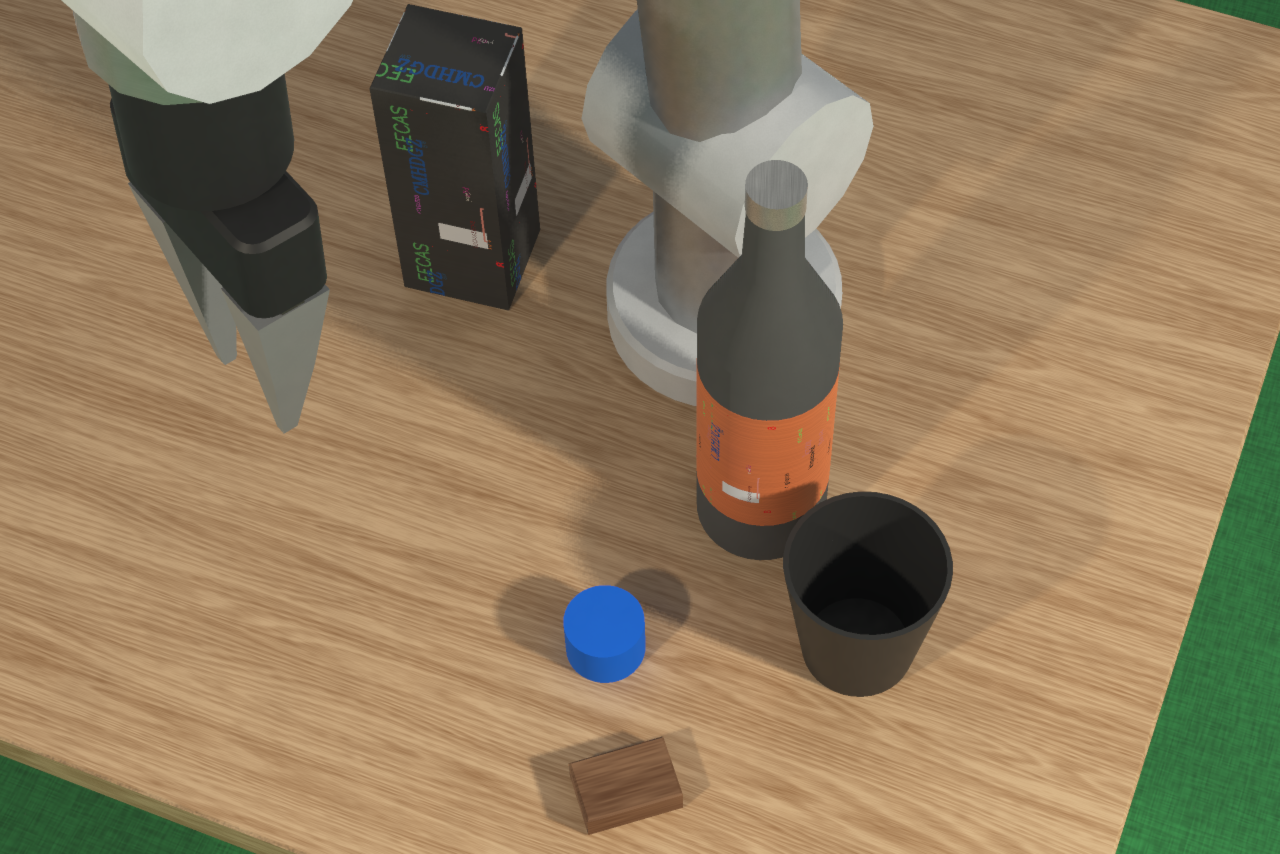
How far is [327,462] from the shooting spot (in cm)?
140.8

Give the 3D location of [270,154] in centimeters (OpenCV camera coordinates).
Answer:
(-14.9, -11.0, 95.5)

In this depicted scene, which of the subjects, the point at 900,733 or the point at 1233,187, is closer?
the point at 900,733

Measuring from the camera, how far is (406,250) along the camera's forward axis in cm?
144.0

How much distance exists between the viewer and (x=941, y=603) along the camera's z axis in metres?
1.242

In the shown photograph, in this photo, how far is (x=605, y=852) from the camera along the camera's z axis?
4.177ft

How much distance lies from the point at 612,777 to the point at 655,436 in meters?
0.231

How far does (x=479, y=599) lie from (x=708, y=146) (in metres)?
0.298

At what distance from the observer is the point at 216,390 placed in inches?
56.59

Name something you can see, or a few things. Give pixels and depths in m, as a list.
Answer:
- block [626, 785]: 1.273 m
- box [458, 154]: 1.344 m

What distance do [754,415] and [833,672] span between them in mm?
157

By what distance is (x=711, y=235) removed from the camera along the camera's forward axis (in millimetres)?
1290

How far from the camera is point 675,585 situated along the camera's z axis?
1359mm

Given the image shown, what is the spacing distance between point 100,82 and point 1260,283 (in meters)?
0.762

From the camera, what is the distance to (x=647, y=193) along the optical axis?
1.512m

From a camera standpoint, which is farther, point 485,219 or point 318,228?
point 485,219

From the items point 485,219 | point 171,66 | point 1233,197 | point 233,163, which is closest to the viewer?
point 171,66

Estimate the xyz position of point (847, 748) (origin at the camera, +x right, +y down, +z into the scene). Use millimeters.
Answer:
(114, 177, 1303)
